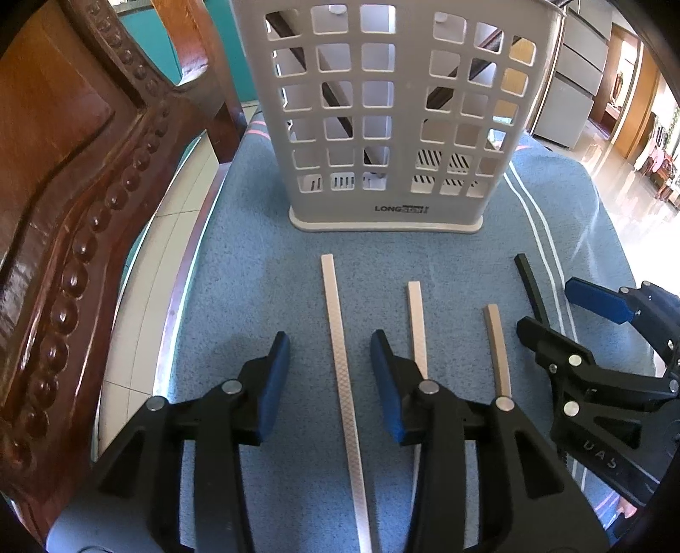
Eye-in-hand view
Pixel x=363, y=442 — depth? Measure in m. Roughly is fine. Approx. 0.10 metres
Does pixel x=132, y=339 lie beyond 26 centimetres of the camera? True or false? True
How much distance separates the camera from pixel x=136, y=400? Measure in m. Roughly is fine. Approx. 0.49 metres
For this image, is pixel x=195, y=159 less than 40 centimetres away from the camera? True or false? False
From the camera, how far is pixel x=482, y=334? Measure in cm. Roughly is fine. Approx. 12 centimetres
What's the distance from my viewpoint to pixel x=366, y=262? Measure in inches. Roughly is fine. Approx. 6 inches
